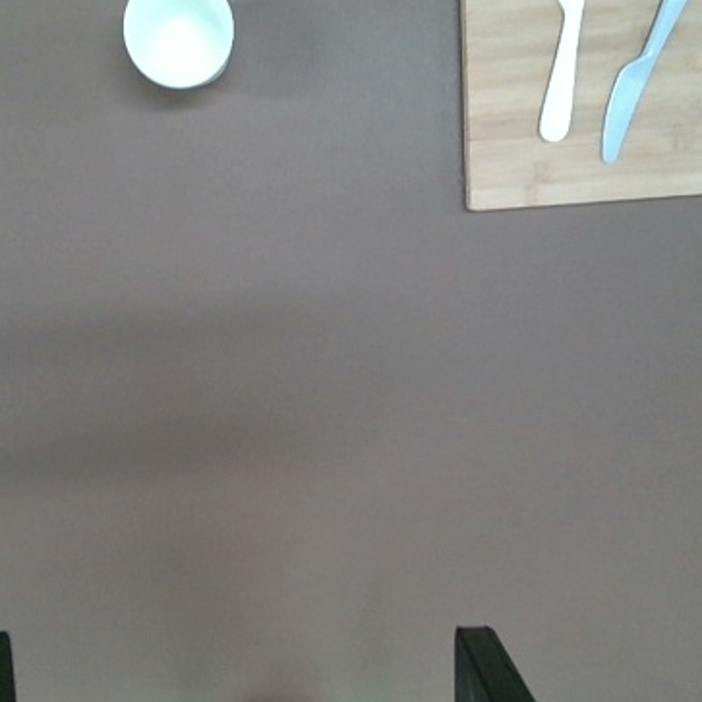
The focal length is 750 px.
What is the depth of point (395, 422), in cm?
66.0
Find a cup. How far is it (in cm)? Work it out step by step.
Pixel: (176, 14)
Edges: (124, 28), (233, 28)
Apparent size = 233 - 124 = 109 px
Physical size ≈ 7.5 cm
Distance = focal length · physical size / apparent size = 750 · 7.5 / 109 = 51.6 cm
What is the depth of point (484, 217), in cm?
61.5
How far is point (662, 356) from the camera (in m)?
0.638
